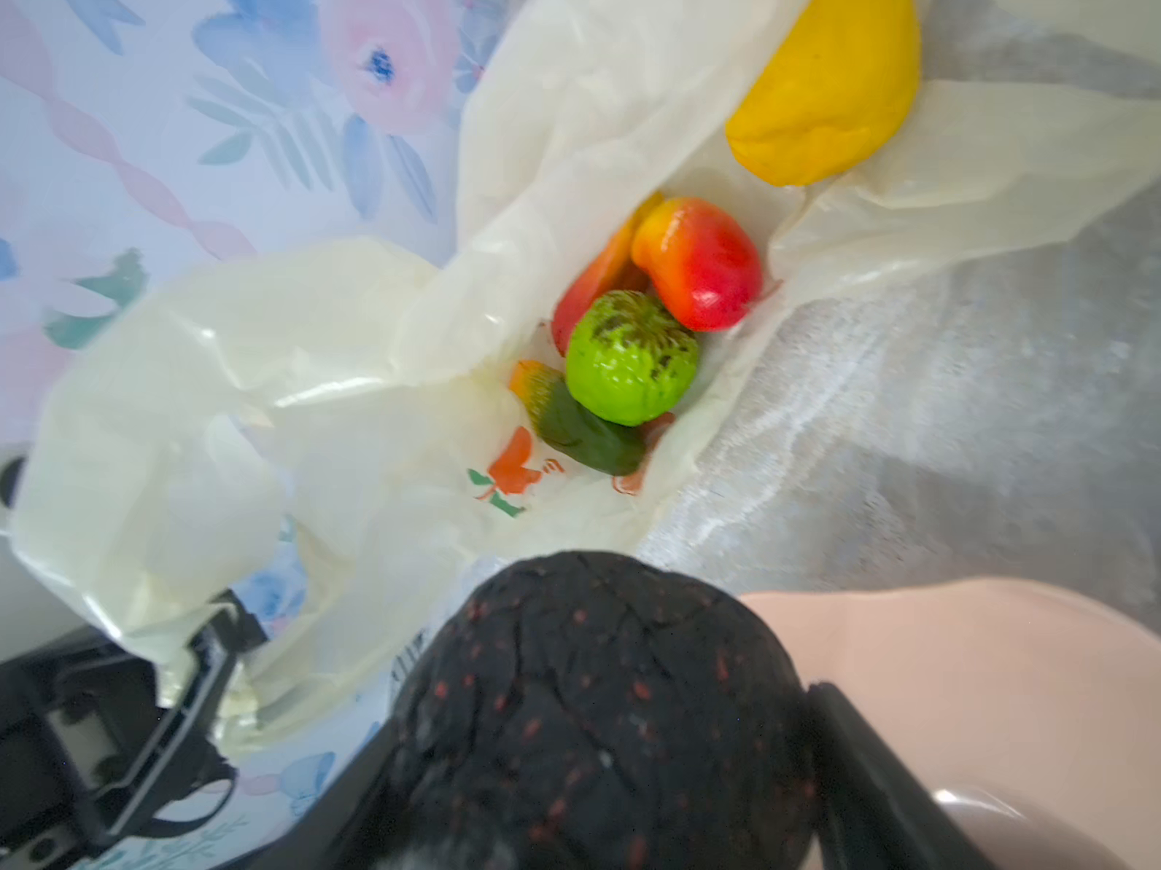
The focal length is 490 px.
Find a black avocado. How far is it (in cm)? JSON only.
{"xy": [604, 707], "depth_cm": 6.2}
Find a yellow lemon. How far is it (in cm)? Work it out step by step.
Pixel: (822, 93)
Opposite edges: (779, 48), (898, 130)
Size in the image = √((898 − 779)² + (130 − 48)²) = 145 px
Physical size ≈ 5.3 cm
Depth = focal length × physical size ÷ size in the image = 490 × 5.3 ÷ 145 = 17.9 cm
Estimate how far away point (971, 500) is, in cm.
18.7
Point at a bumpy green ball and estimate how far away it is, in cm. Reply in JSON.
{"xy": [630, 366], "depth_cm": 24.7}
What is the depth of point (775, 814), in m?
0.063
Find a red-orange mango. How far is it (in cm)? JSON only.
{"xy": [705, 261], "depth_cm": 23.0}
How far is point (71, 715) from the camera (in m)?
0.163
